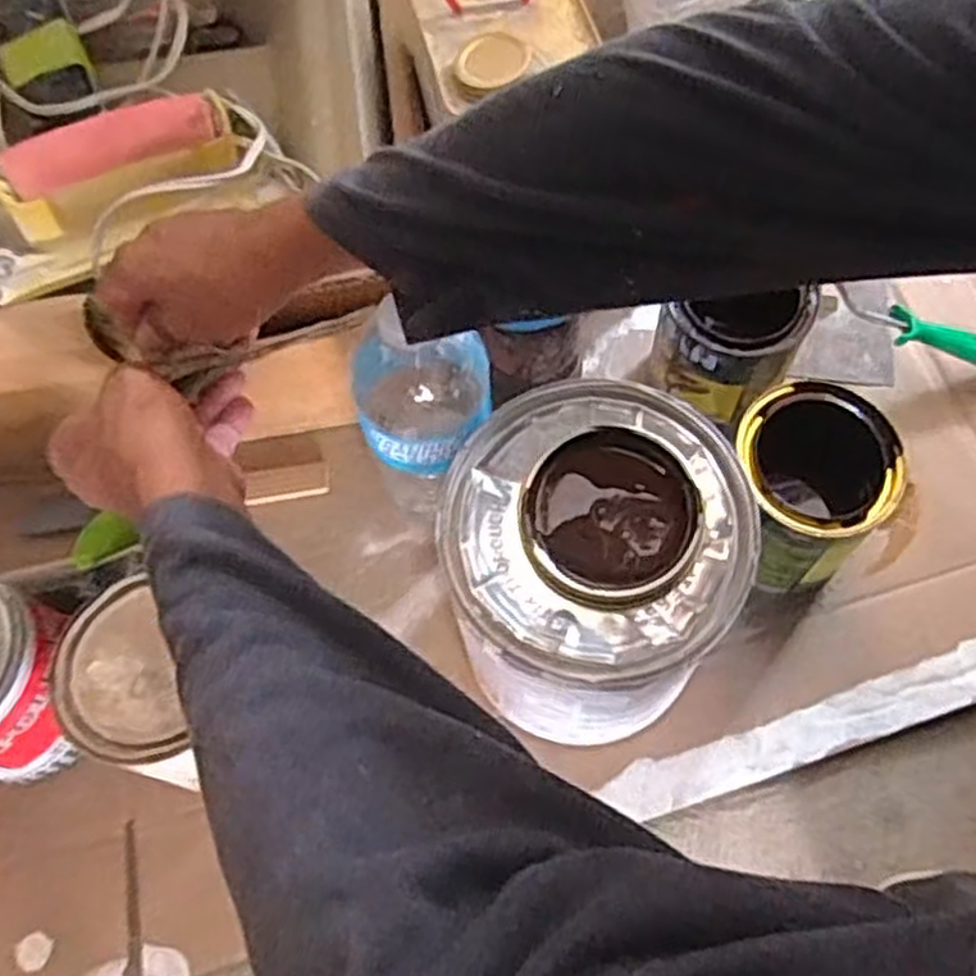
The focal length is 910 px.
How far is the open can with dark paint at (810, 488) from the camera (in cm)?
61.6
